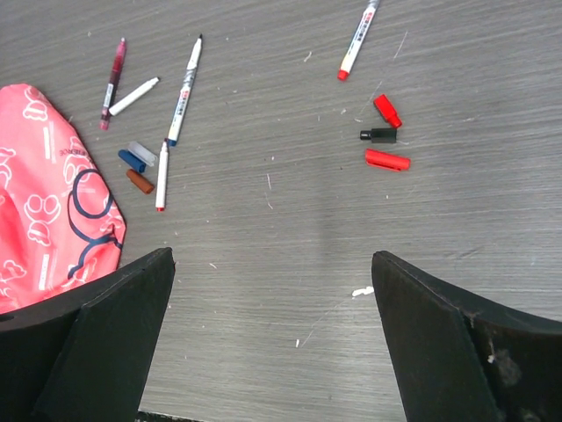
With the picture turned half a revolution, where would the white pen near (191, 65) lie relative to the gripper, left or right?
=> Right.
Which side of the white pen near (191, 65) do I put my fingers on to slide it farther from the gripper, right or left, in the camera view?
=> Right.
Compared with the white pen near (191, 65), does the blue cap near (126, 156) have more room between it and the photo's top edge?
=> Yes.
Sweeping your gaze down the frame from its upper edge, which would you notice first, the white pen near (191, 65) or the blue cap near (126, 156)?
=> The white pen.
